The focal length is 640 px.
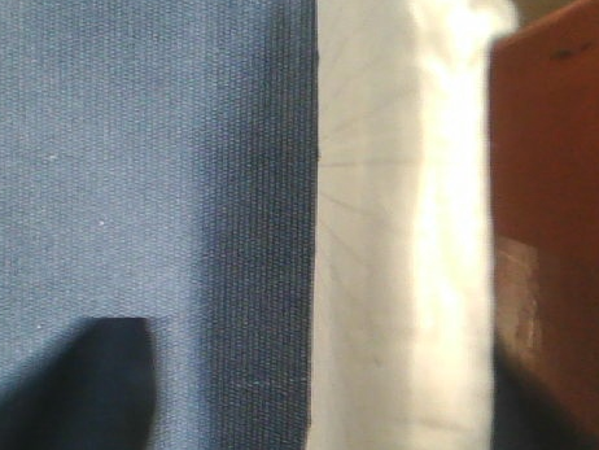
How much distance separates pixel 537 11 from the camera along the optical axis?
8.32 inches

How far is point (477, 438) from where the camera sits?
0.248ft

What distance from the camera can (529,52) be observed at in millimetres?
149

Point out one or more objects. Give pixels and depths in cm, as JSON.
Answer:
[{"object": "pale box wall", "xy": [401, 218], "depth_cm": 7.5}]

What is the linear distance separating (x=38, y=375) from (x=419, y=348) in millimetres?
58

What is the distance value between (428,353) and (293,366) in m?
0.174

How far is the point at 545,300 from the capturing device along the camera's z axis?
16.0 cm

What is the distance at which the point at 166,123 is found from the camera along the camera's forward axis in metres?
0.238

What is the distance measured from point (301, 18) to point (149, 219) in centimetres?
9.4

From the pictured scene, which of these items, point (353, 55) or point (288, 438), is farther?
point (288, 438)

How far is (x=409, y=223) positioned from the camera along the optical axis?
7.4 centimetres

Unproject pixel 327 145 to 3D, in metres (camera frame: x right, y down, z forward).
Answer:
(0.006, -0.017, 0.136)

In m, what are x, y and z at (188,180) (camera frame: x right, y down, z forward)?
(-0.042, -0.017, 0.239)

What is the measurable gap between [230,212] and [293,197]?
0.080 ft

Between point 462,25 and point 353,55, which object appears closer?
point 462,25

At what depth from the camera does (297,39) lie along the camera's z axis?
0.768 ft

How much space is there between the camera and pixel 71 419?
0.090m

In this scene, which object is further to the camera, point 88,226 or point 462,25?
point 88,226
